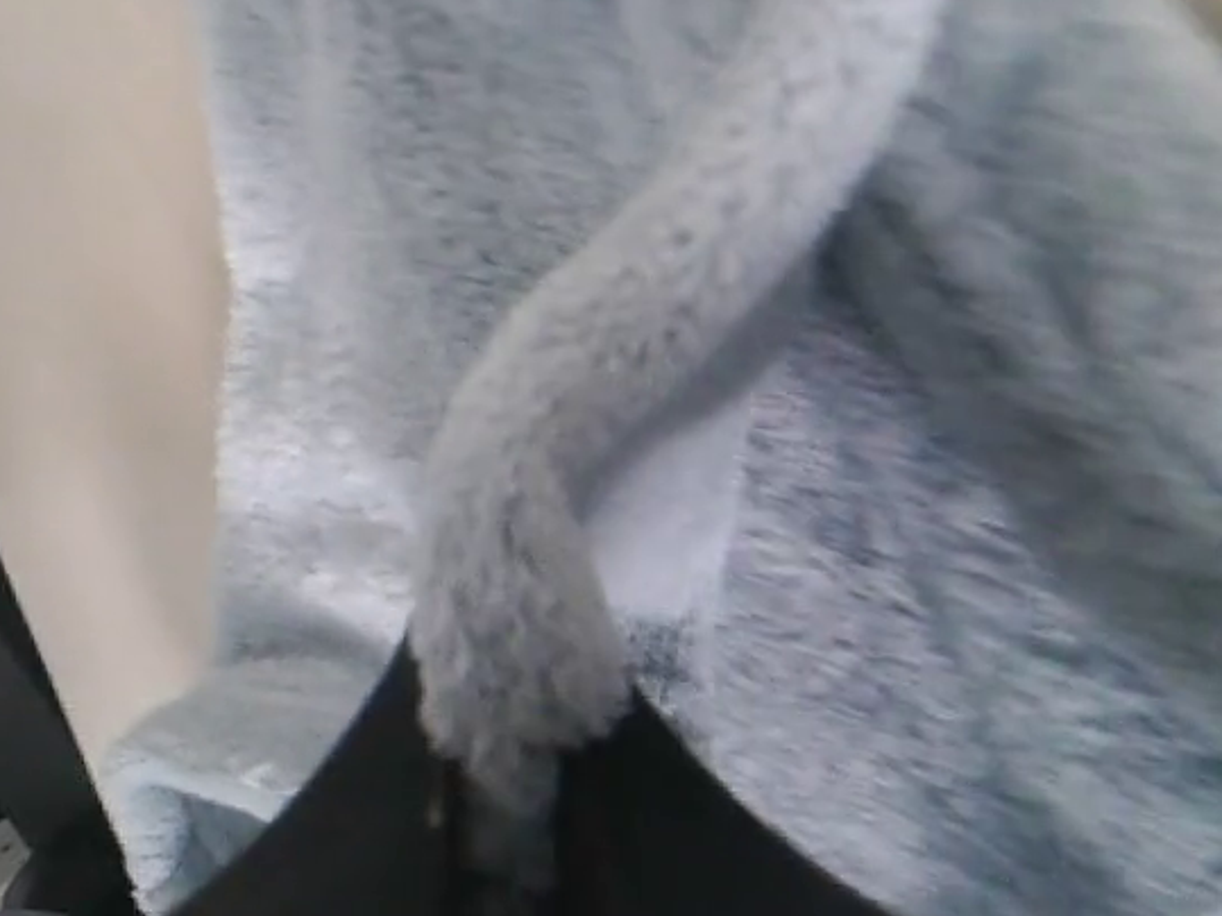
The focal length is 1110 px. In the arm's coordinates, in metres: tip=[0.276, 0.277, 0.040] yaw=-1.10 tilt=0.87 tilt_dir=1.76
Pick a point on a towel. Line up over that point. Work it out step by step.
Towel: pixel (887, 502)
Going straight down, the gripper lands at: (678, 614)
Error right in the picture ≈ 0.023 m
Error up in the picture ≈ 0.019 m
Picture right, in the arm's axes = (cos(yaw), sin(yaw)) = (cos(-1.10), sin(-1.10)) = (0.454, -0.891)
Picture up, in the arm's axes = (-sin(yaw), cos(yaw)) = (0.891, 0.454)
Move = error right × picture right + error up × picture up = 0.023 × (0.454, -0.891) + 0.019 × (0.891, 0.454) = (0.027, -0.012) m
New position = tip + move = (0.276, 0.277) + (0.027, -0.012) = (0.303, 0.265) m
Length of the move = √(0.027² + (-0.012)²) = 0.030 m
Lined up to begin with (within 0.02 m)? 0.030 ≥ 0.02, so no
